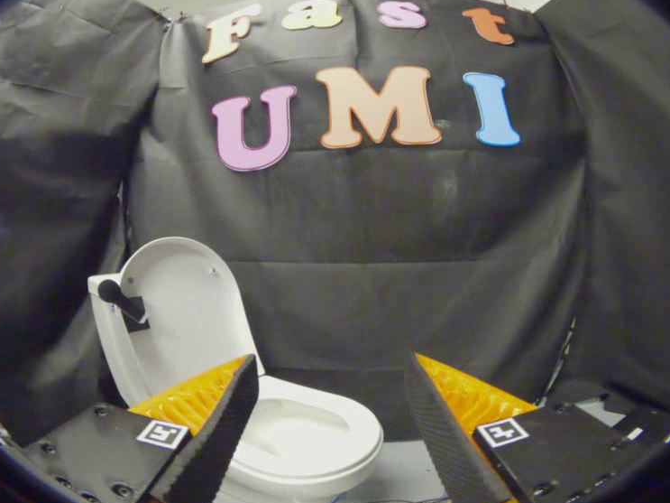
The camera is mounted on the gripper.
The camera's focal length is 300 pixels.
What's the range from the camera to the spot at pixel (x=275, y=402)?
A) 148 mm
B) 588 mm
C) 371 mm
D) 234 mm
B)
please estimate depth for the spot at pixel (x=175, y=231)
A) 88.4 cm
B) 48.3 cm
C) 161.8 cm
A)
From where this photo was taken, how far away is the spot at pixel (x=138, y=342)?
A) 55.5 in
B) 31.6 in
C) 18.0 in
C)
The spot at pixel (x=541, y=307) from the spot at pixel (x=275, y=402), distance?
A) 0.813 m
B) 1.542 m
A)
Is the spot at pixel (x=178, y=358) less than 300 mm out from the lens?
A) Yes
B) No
B)
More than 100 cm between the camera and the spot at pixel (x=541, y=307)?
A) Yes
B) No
B)
